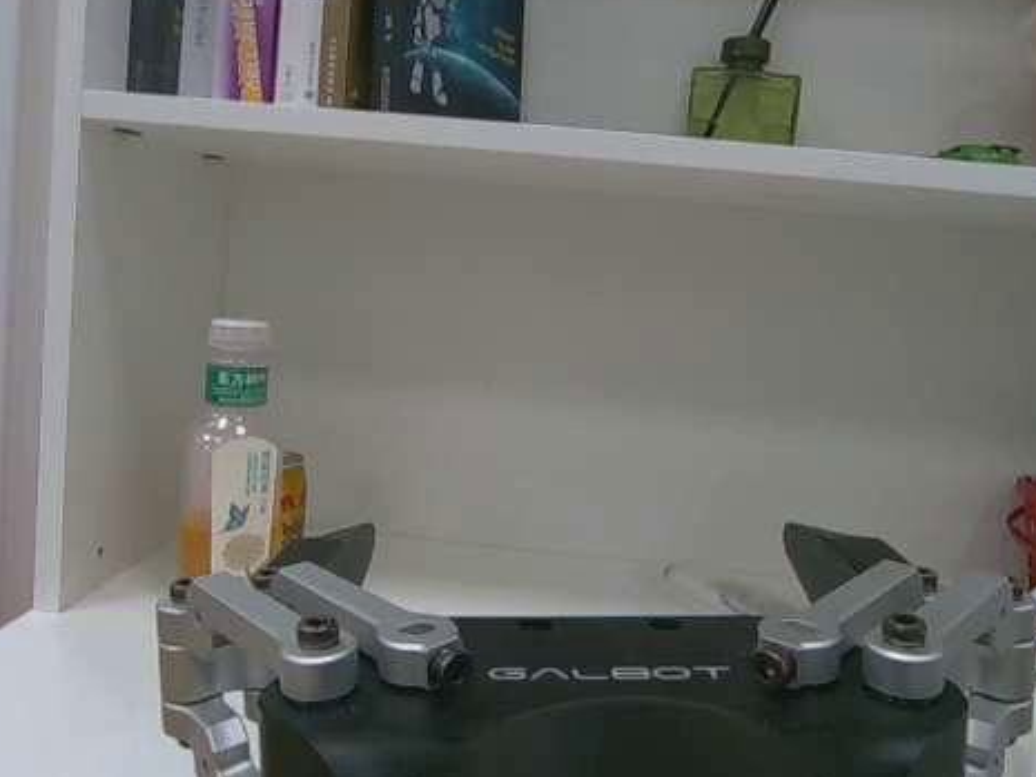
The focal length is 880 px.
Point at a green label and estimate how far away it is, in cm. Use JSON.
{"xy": [232, 384], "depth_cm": 57.6}
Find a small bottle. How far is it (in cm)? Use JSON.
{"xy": [763, 99], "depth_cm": 70.9}
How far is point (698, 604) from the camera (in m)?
0.69
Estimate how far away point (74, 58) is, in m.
0.54
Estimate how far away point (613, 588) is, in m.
0.72
